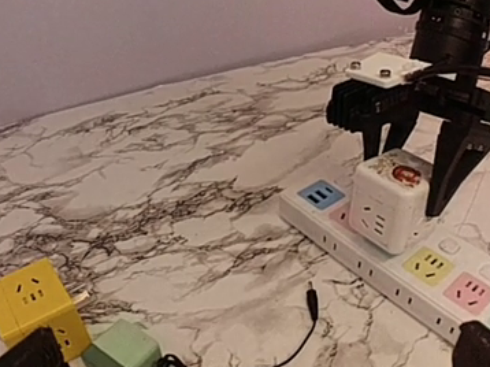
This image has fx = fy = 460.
<question>If the power strip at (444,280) were nudged slightly to the left in the image, would the gap between it and the yellow cube socket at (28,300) in the photo shrink?
A. no
B. yes</question>
<answer>B</answer>
<question>Would lifting the power strip straight up in the picture leave it on the left side of the image?
A. yes
B. no</question>
<answer>B</answer>
<question>Scanning the camera image from right to left, does the yellow cube socket show up later than the gripper?
A. yes
B. no</question>
<answer>A</answer>
